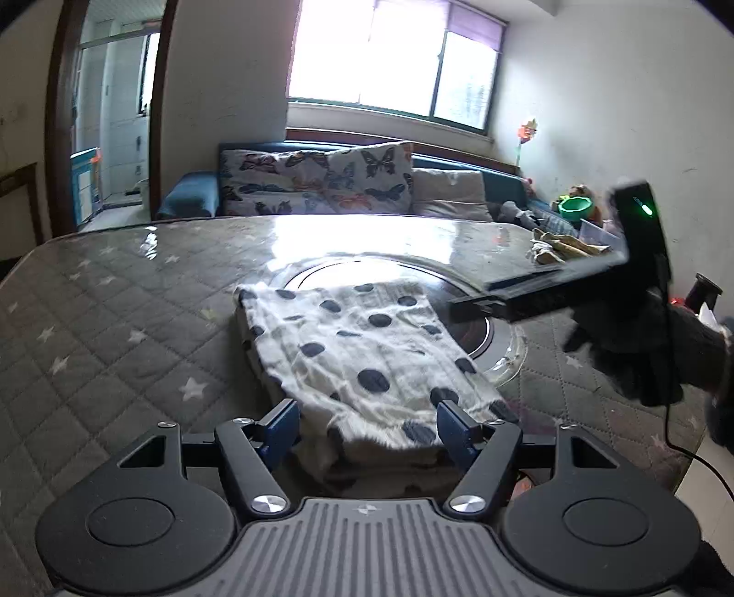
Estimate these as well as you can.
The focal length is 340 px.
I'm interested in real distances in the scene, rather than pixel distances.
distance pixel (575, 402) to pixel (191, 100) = 213 cm
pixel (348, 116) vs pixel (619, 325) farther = Pixel (348, 116)
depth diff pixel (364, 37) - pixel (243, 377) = 178 cm
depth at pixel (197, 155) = 160 cm
